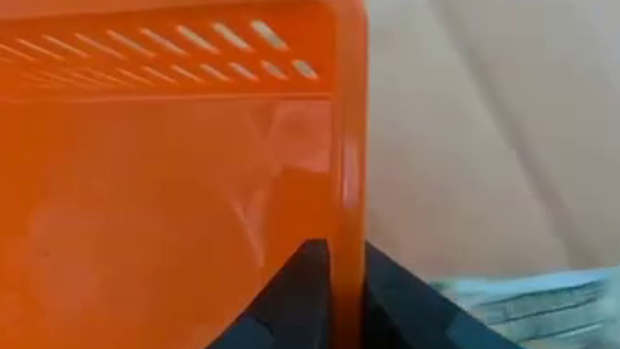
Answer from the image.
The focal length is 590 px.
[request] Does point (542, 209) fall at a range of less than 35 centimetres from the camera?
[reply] yes
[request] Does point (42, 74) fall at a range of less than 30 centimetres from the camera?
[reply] yes
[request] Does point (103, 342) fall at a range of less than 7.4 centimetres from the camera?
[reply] no
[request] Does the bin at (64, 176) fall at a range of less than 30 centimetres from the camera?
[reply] yes
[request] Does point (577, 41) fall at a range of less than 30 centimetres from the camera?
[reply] yes
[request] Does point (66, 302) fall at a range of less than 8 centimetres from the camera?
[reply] no
